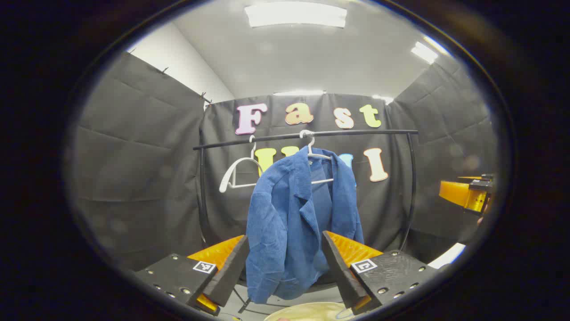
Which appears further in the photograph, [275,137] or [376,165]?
[376,165]

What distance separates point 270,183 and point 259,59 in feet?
8.388

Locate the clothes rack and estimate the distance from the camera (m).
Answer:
[307,134], 0.482 m

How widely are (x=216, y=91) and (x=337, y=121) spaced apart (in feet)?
7.102

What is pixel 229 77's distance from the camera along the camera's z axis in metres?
2.185

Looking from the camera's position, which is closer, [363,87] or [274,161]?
[274,161]

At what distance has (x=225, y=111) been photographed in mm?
1217

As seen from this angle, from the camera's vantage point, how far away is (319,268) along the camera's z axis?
38.2 centimetres

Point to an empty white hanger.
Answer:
[238, 171]

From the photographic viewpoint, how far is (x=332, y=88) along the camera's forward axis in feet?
8.040

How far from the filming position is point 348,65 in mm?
1753

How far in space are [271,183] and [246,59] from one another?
2.602m

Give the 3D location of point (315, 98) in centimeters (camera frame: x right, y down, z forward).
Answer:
(30.4, -70.2, 122.5)

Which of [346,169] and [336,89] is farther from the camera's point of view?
[336,89]

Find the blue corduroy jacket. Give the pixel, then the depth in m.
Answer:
(299,223), 0.367 m

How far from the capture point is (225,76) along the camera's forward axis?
212.4 cm

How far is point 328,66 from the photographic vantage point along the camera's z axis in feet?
6.170

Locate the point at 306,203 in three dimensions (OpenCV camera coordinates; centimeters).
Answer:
(6.0, 12.9, 37.4)

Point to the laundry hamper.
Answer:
(307, 311)

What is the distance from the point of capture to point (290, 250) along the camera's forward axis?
0.348 meters

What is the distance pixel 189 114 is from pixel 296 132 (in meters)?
0.977
